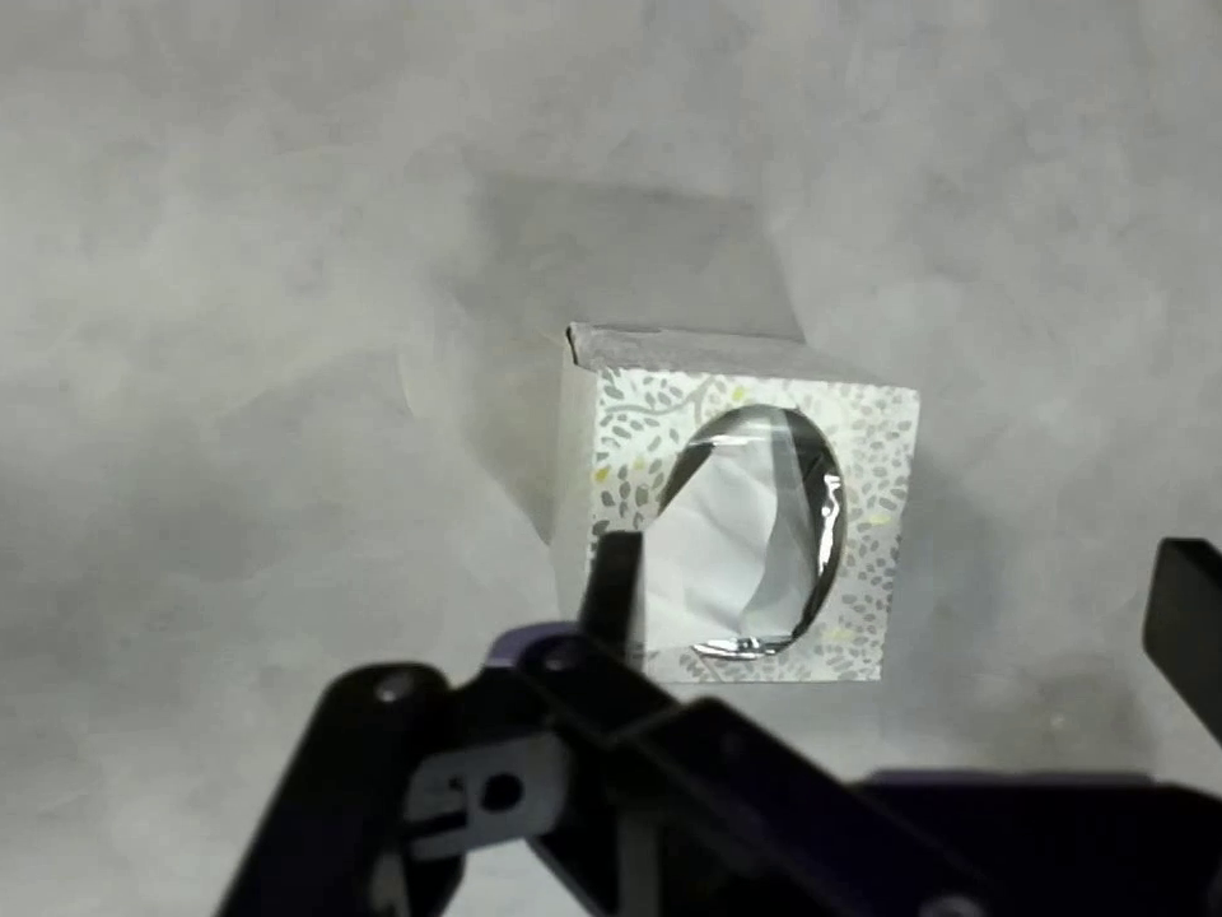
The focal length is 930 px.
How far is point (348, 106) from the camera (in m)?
0.38
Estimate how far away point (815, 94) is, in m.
0.42
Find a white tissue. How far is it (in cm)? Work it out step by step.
Position in the image: (732, 552)
Edge pixels: (713, 439), (734, 638)
Size in the image = √((734 - 713)² + (638 - 439)²) = 200 px
Physical size ≈ 6.5 cm
Depth = focal length × physical size / size in the image = 930 × 6.5 / 200 = 30.2 cm
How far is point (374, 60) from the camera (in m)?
0.37
